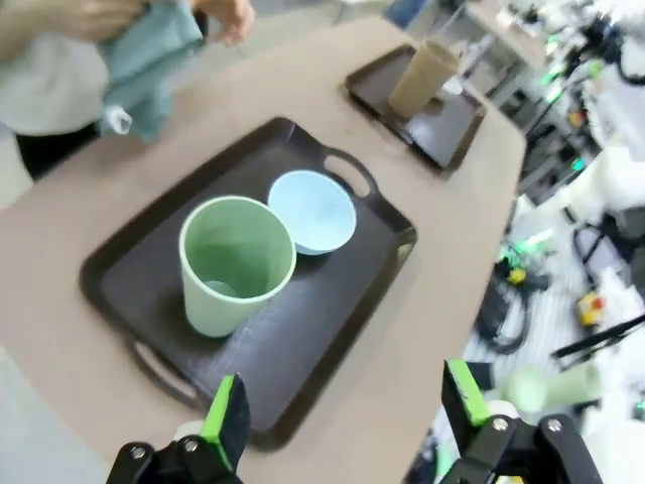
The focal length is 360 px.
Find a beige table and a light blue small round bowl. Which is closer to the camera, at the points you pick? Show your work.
Beige table: pixel (442, 293), depth ≈ 55.3 cm
Light blue small round bowl: pixel (311, 211), depth ≈ 44.8 cm
Depths: 44.8 < 55.3
Closer to the camera: light blue small round bowl
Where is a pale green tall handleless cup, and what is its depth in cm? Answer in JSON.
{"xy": [237, 264], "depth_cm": 36.1}
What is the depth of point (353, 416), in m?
0.410
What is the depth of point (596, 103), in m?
2.013
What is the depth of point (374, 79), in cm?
73.2
